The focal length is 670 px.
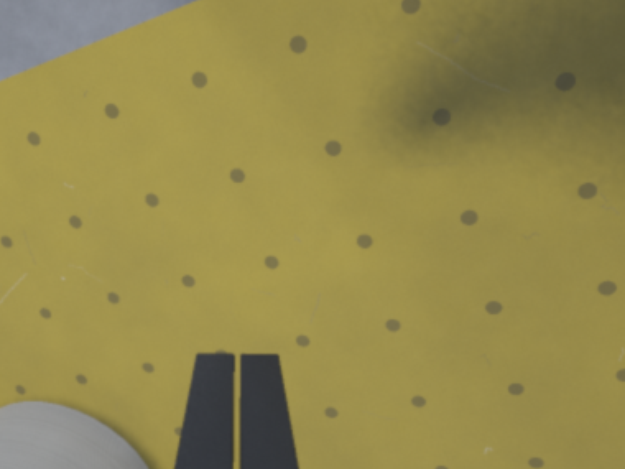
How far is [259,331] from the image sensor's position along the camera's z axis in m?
0.254

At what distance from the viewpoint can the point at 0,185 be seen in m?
0.245

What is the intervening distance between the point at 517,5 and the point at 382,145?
0.053 m

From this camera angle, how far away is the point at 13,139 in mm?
235

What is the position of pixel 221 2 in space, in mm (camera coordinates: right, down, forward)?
(-28, -70, 203)

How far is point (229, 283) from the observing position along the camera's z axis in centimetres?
24.7

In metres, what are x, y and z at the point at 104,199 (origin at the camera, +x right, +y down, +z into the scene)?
(-0.076, -0.013, 0.240)

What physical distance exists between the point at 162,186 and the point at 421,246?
0.300ft

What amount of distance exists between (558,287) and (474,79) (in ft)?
0.241

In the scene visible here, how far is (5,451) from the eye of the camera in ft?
0.864

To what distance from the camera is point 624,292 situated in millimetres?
224

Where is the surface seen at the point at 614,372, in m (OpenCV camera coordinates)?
(0.100, 0.046, 0.237)

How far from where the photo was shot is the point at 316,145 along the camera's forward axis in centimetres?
21.8

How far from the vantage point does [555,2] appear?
190mm

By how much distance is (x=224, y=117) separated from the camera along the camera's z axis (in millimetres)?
219
